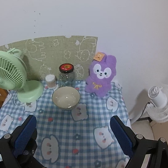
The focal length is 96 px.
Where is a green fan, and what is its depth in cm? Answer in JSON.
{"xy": [12, 79], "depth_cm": 30.5}
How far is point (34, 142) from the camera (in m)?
0.090
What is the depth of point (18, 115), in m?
0.423
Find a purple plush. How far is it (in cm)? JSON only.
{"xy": [99, 79], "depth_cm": 44.3}
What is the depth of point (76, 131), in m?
0.377
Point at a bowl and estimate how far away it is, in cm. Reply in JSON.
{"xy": [66, 98], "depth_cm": 46.4}
